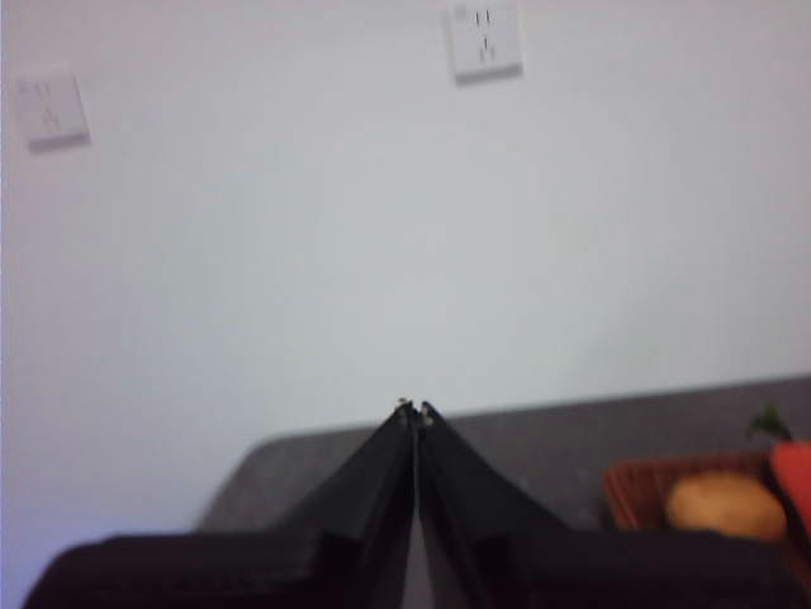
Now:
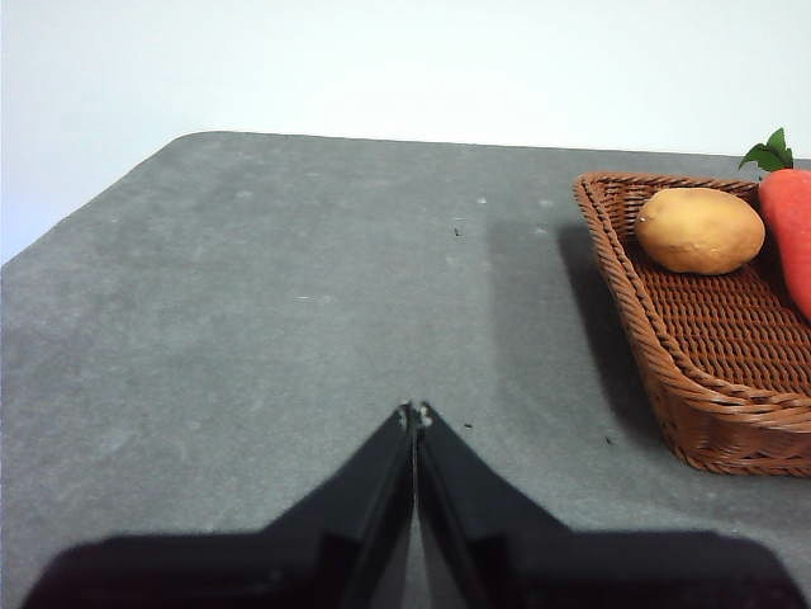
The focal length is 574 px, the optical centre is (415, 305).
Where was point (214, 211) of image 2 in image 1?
hidden
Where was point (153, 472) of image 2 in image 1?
out of view
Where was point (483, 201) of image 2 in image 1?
[524, 481]
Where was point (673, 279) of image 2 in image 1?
hidden
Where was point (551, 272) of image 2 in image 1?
hidden
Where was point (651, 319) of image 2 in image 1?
out of view
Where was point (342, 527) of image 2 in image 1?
on the gripper
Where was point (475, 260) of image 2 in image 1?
hidden
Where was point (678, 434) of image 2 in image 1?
out of view
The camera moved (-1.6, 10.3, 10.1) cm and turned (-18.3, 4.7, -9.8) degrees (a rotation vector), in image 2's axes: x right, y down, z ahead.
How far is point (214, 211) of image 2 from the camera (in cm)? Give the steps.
Same point in image 1: hidden, so can't triangulate
Depth by eye ≈ 51.7 cm
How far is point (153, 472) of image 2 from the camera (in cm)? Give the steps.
Same point in image 1: out of view, so can't triangulate
Depth by eye ≈ 26.5 cm
